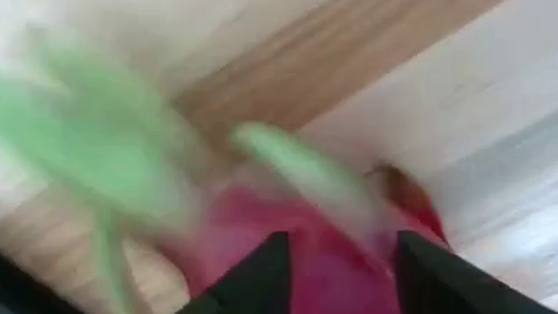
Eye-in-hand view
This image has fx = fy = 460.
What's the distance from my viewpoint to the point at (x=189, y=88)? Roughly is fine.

0.16 metres

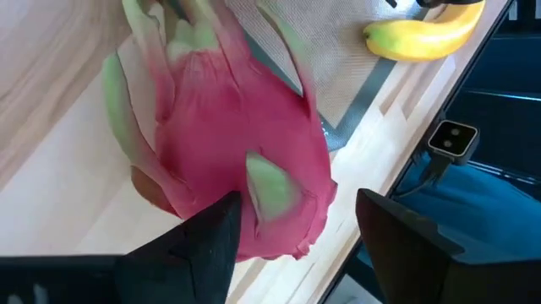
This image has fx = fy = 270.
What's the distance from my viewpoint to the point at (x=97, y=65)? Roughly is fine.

0.13 metres

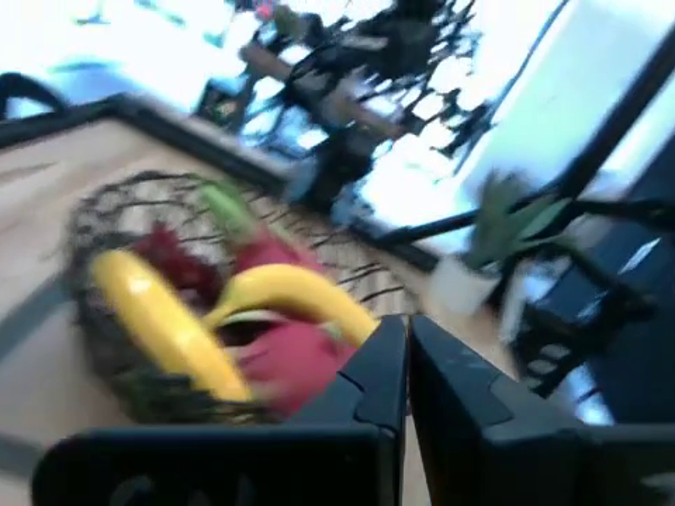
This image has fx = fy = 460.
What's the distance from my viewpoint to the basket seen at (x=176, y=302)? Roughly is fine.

0.31 metres

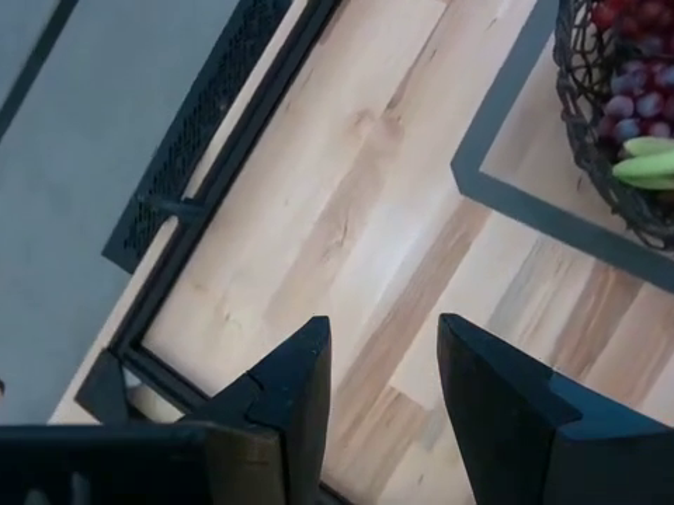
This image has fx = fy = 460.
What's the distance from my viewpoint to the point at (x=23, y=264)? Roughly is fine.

1.57 metres

